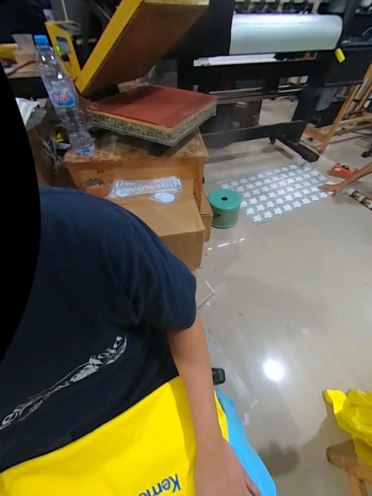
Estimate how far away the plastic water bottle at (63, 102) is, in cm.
68.3
